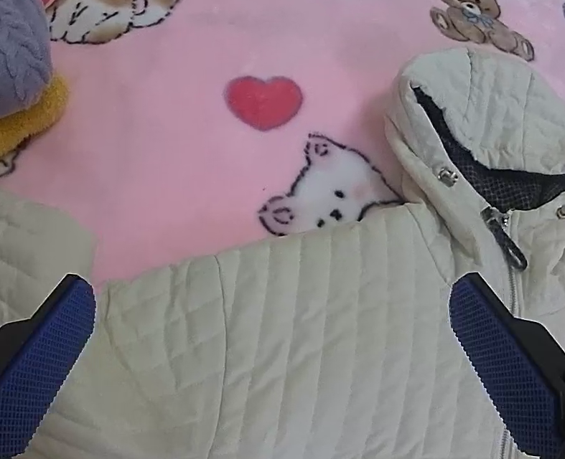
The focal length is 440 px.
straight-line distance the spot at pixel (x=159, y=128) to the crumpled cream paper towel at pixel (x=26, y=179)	No crumpled cream paper towel in view.
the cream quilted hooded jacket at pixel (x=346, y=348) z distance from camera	33 centimetres.
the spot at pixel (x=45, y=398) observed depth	8 centimetres.
